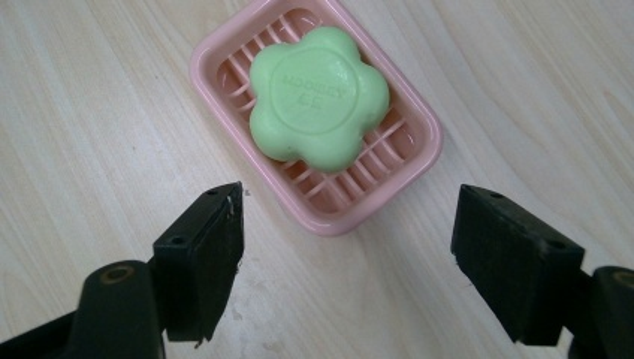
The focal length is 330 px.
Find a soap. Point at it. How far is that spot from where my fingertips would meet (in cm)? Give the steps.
Where the fingertips would meet: at (342, 198), depth ≈ 11.2 cm
Soap: at (317, 96), depth ≈ 13.8 cm
Forward = object depth - fingertip depth = 13.8 - 11.2 = 2.6 cm
Right of the fingertips ≈ -0.8 cm
Down from the fingertips ≈ -4.2 cm
Straight-line distance = √(forward² + right² + down²) = √(2.6² + (-0.8)² + (-4.2)²) = 5.0 cm
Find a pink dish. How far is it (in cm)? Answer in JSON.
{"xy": [225, 57], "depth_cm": 17.0}
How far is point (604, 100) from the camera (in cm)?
18.2
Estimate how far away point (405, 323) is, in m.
0.179
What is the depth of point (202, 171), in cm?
19.3
